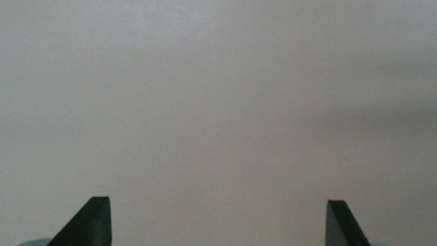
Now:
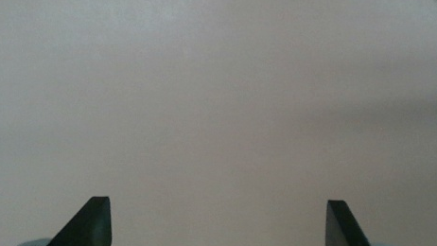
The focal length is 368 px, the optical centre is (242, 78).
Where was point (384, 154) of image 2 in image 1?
[414, 167]
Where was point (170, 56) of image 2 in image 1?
[197, 60]
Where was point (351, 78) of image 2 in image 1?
[382, 87]
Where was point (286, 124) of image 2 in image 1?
[313, 132]
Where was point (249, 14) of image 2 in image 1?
[278, 20]
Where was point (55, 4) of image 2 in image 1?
[83, 5]
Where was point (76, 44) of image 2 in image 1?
[103, 46]
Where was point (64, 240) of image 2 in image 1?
on the gripper
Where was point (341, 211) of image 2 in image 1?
on the gripper
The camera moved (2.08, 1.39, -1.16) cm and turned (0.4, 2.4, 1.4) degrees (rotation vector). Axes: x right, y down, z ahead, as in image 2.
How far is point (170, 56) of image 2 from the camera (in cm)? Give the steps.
Match in image 1: (197, 60)
Lens distortion: small
Corrected for the turn = (197, 60) rotated by (-0.4, -2.4, -1.4) degrees = (181, 64)
Disparity in x = 181 - 170 = 11 px
Pixels from centre = 181 - 242 = -61 px
Depth = (focal length · move right - pixels from centre · move ahead) / disparity = (368 · 2.08 - (-61) · (-1.16)) / 11 = (765.44 - 70.76) / 11 = 694.68 / 11 = 63.2 cm
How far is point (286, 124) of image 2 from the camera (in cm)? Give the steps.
Match in image 1: (313, 132)
Lens distortion: small
Corrected for the turn = (313, 132) rotated by (-0.4, -2.4, -1.4) degrees = (299, 133)
Disparity in x = 299 - 286 = 13 px
Pixels from centre = 299 - 242 = 57 px
Depth = (focal length · move right - pixels from centre · move ahead) / disparity = (368 · 2.08 - 57 · (-1.16)) / 13 = (765.44 - (-66.12)) / 13 = 831.56 / 13 = 64.0 cm
